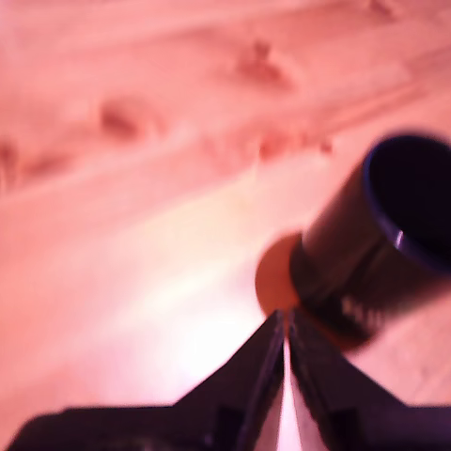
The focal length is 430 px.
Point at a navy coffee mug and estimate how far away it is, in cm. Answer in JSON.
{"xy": [418, 223], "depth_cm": 25.4}
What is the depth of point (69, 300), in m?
0.212
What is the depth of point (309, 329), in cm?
11.4
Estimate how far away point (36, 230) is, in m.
0.224
